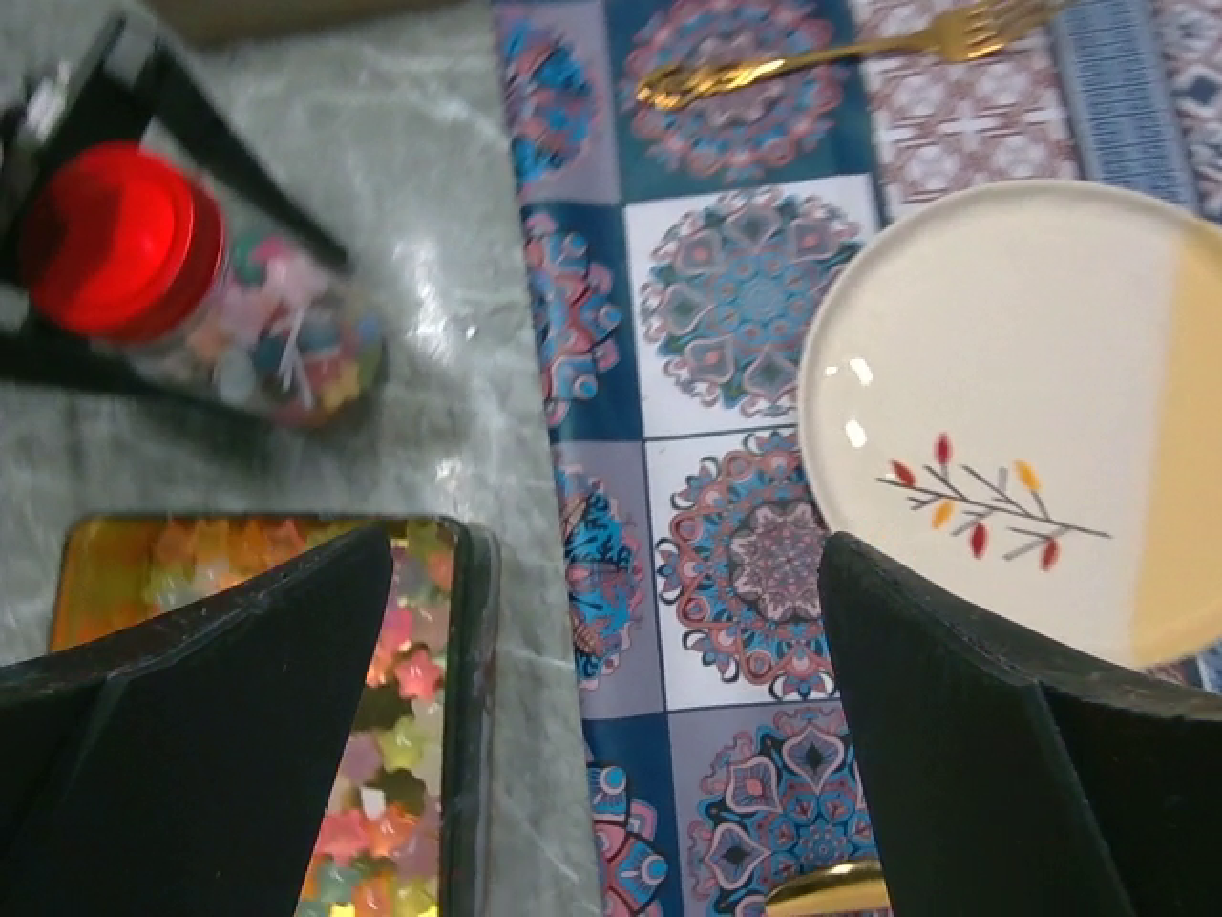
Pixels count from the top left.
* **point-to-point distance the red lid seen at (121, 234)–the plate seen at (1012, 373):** 33.7 cm.
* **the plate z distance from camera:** 31.9 cm.
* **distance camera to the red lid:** 23.5 cm.
